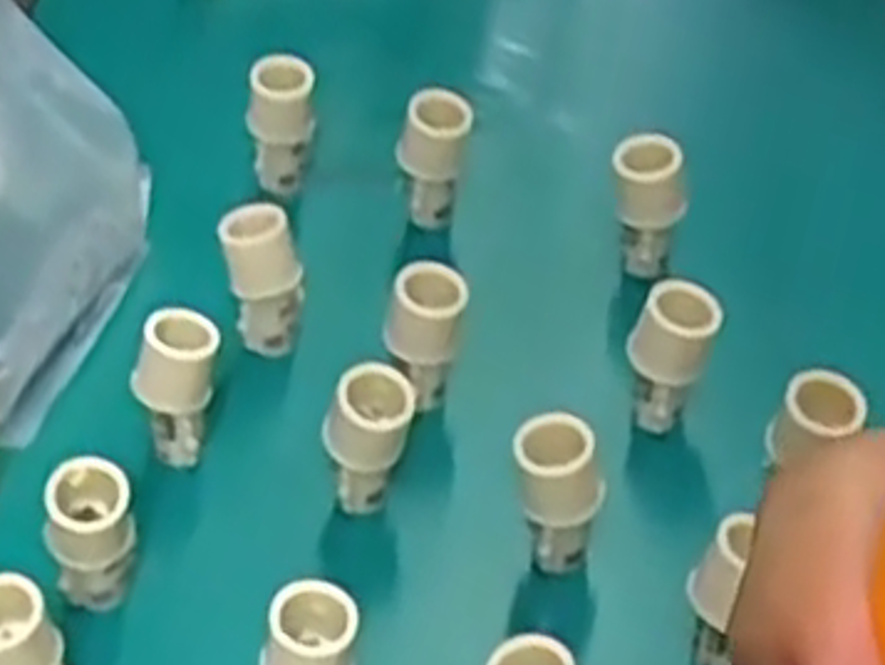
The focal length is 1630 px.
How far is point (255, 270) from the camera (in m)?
0.44
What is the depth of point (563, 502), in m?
0.38
